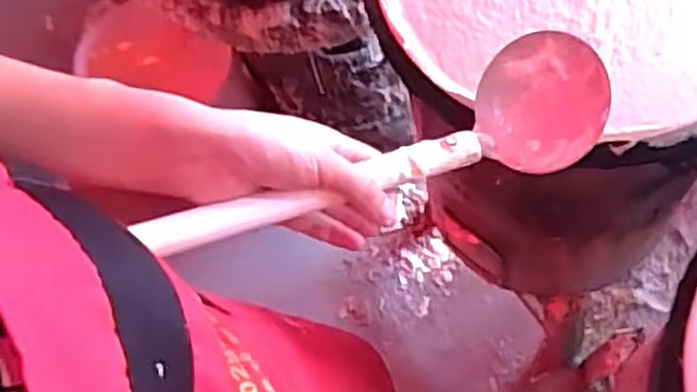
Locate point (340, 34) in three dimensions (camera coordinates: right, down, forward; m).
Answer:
(-0.005, -0.212, 1.020)

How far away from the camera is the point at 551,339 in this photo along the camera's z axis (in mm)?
1318

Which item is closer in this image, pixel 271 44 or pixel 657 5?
pixel 657 5

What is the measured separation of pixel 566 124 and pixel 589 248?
424mm

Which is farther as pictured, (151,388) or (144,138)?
(144,138)

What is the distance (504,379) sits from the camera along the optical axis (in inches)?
52.91

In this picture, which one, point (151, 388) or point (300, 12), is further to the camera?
point (300, 12)

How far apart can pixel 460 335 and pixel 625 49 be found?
0.879 metres

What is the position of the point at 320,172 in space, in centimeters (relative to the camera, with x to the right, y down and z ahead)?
(-1.3, -1.3, 42.8)

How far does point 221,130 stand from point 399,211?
109.7 cm

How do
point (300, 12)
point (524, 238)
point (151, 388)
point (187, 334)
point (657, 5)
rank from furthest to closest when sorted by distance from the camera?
1. point (300, 12)
2. point (524, 238)
3. point (657, 5)
4. point (187, 334)
5. point (151, 388)

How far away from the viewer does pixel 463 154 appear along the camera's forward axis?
1.584 ft

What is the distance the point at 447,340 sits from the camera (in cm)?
139.7

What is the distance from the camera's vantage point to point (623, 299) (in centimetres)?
135.6

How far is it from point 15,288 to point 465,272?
1227mm

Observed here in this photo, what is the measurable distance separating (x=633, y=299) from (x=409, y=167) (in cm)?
103.3

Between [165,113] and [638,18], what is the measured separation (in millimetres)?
409

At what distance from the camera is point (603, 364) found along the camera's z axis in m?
1.055

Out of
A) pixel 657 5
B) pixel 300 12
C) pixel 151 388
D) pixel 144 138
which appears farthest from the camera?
pixel 300 12

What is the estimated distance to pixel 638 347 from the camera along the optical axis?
0.980 metres

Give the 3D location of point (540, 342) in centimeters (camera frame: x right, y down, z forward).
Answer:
(35.2, 27.1, 133.2)

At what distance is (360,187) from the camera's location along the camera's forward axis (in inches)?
17.16

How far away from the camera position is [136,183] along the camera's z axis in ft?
1.367
